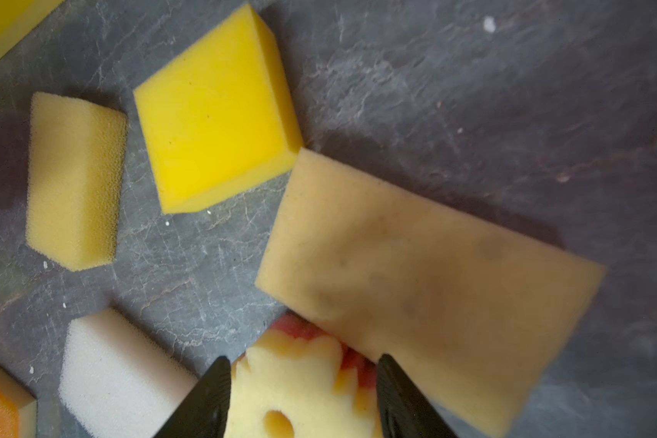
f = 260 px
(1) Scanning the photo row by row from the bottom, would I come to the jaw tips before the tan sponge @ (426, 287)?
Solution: yep
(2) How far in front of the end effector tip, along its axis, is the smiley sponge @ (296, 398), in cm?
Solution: 0.6 centimeters
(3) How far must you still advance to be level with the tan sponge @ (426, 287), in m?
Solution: 0.018 meters
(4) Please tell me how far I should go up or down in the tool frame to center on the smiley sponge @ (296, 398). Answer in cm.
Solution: 2.6 centimeters down
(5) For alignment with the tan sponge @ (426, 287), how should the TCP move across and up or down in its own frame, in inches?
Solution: 2.0 inches to the right; 0.8 inches up
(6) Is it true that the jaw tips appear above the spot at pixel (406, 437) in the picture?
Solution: yep
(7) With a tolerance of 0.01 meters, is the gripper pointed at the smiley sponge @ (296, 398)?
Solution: nope
